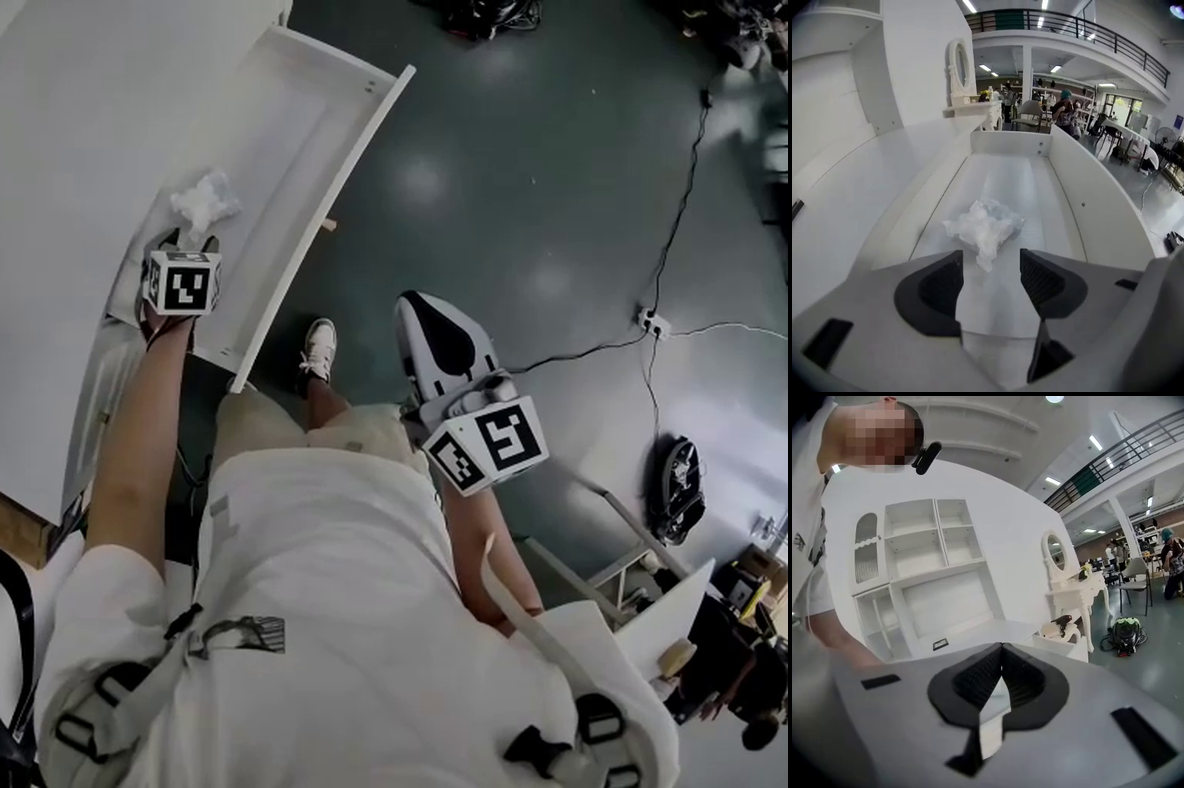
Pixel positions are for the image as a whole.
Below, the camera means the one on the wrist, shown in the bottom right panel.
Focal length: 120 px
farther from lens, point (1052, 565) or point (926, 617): point (1052, 565)
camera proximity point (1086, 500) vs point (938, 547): point (938, 547)
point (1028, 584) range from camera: 1.3 m
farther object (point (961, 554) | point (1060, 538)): point (1060, 538)
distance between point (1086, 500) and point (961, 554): 4.0 m
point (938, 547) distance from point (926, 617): 0.6 m
